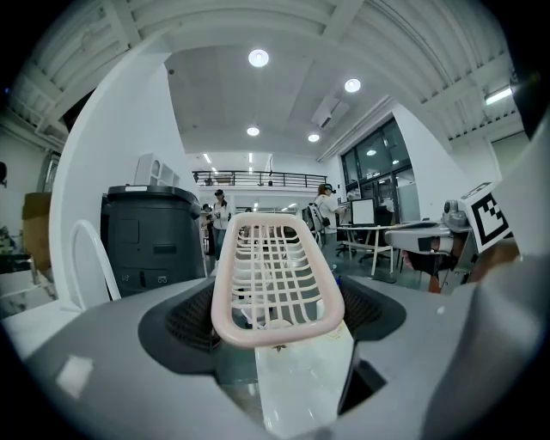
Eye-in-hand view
Tell me the distance from the viewpoint to the pink basket located at <222, 297>. Roughly is fine.
The pink basket located at <222, 297> sits about 8 centimetres away.
For the surface at <168, 192> and the surface at <362, 253>, which is farther from the camera?
The surface at <362, 253> is further.
Compare the depth of the surface at <352, 265> and the surface at <292, 169>; which is closer to the camera?
The surface at <352, 265> is nearer.
is the surface at <356, 267> nearer to camera compared to the surface at <292, 203>
Write 1 for yes and 0 for no.
1
Where along the depth axis is the surface at <182, 176>, counting from the camera? Roughly is fine.
I'd estimate 257 centimetres.
